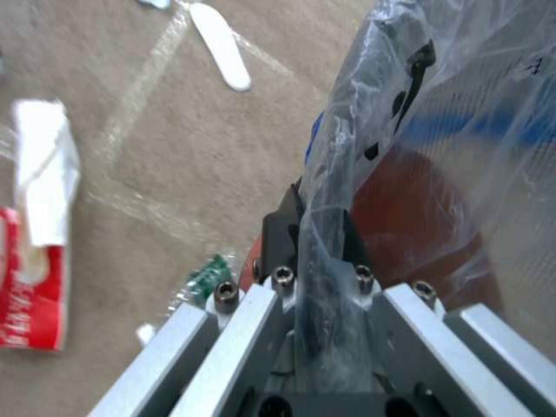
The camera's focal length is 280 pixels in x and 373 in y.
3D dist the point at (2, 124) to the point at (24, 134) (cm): 9.1
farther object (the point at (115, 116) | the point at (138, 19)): point at (138, 19)
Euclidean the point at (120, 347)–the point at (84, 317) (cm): 6.1
